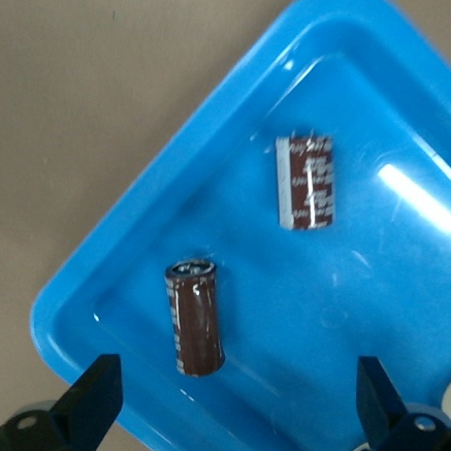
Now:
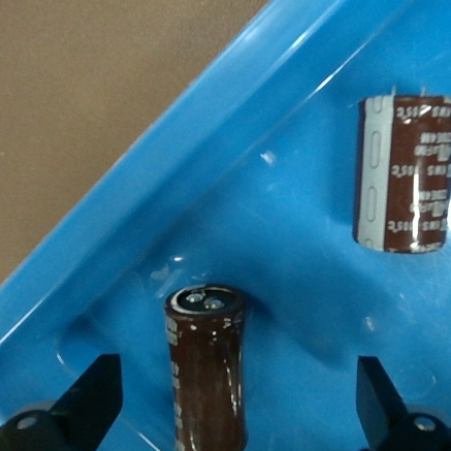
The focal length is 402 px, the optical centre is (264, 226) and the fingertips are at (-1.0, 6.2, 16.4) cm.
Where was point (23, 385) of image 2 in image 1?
[75, 334]
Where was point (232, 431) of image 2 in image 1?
[212, 351]
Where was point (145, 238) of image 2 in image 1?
[149, 232]
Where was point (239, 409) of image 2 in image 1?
[216, 337]
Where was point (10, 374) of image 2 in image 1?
[67, 326]
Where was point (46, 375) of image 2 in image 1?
[89, 328]
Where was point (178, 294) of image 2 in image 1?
[173, 267]
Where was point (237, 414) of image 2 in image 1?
[215, 339]
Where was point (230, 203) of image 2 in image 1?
[203, 206]
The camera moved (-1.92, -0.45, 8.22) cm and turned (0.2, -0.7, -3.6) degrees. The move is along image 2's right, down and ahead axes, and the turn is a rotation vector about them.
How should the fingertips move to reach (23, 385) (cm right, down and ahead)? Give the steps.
Match in image 1: (75, 334)
Lens distortion: small
With the camera's turn undone = (75, 334) rotated by (-0.2, 0.7, 3.6) degrees = (74, 323)
Shift in y = 323 - 385 = -62 px
Pixels from centre = 323 - 226 = 97 px
Depth = (focal length · move down - pixels from centre · move ahead) / shift = (402 · (-0.45) - 97 · 8.22) / (-62) = (-180.9 - 797.34) / (-62) = -978.24 / (-62) = 15.8 cm
Right of the camera = (x - centre x) · depth / focal length = (23 - 264) · 15.8 / 402 = -9.5 cm
Down from the camera = (y - centre y) · depth / focal length = (385 - 226) · 15.8 / 402 = 6.2 cm
Offset = (right, down, depth) - fingertips = (-9.5, 6.2, 15.8) - (-1.0, 6.2, 16.4) = (-8.5, 0.0, -0.6) cm
If I closed now, would that point be between the fingertips? no
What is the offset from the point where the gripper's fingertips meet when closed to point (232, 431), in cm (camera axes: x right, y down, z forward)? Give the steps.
Match in image 1: (212, 351)
Lens distortion: small
With the camera's turn undone = (212, 351) rotated by (-0.2, 0.7, 3.6) degrees = (209, 349)
Shift in y = 349 - 431 = -82 px
Pixels from centre = 349 - 226 = 123 px
Depth = (focal length · move down - pixels from centre · move ahead) / shift = (402 · (-0.45) - 123 · 8.22) / (-82) = (-180.9 - 1011.06) / (-82) = -1191.96 / (-82) = 14.5 cm
Right of the camera = (x - centre x) · depth / focal length = (232 - 264) · 14.5 / 402 = -1.2 cm
Down from the camera = (y - centre y) · depth / focal length = (431 - 226) · 14.5 / 402 = 7.4 cm
Offset = (right, down, depth) - fingertips = (-1.2, 7.4, 14.5) - (-1.0, 6.2, 16.4) = (-0.2, 1.2, -1.9) cm
If I closed now, would that point be between the fingertips? maybe
